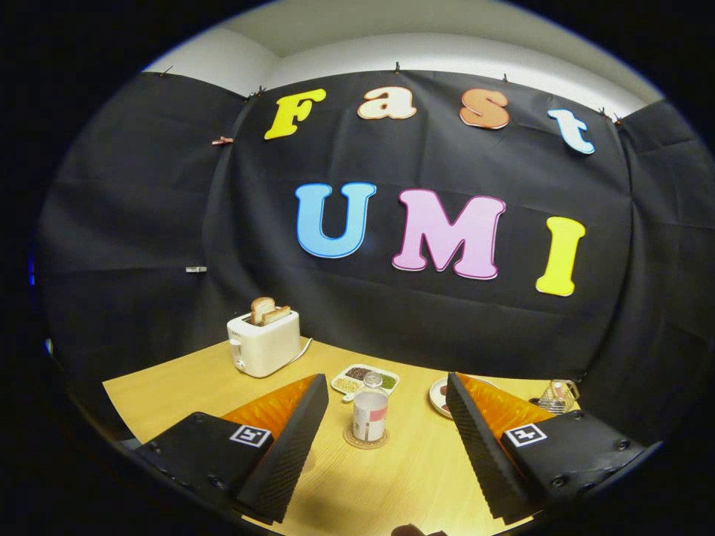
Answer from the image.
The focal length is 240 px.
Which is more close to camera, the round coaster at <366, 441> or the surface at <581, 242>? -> Pretty sure it's the round coaster at <366, 441>.
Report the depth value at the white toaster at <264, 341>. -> 57.3 centimeters.
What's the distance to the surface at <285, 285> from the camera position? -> Around 95.0 centimeters.
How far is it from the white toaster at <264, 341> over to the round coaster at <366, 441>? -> It's about 37.2 centimeters.
